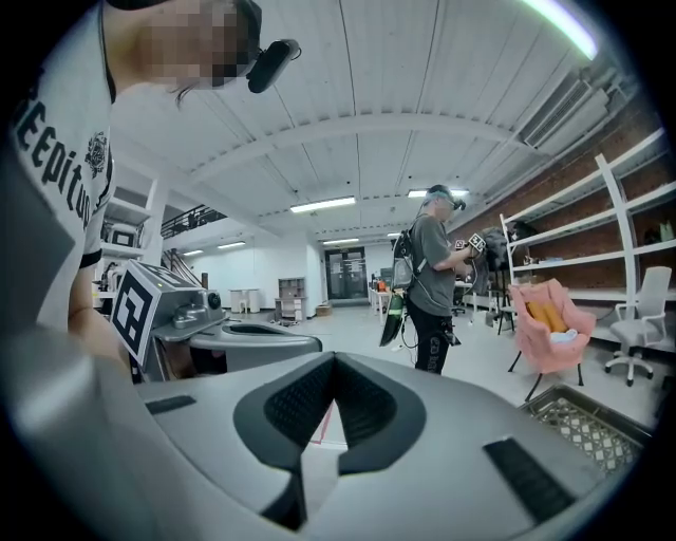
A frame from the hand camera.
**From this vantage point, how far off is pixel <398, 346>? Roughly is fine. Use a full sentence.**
Pixel <398, 346> sits 1.9 meters from the camera.

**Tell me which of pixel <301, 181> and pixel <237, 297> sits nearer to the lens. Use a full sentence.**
Of pixel <301, 181> and pixel <237, 297>, nearest the camera position is pixel <301, 181>.

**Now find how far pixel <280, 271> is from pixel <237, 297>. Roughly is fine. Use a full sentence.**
Pixel <280, 271> lies at a distance from pixel <237, 297> of about 1.5 meters.

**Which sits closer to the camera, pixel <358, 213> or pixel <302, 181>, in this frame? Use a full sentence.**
The nearer to the camera, of pixel <358, 213> and pixel <302, 181>, is pixel <302, 181>.

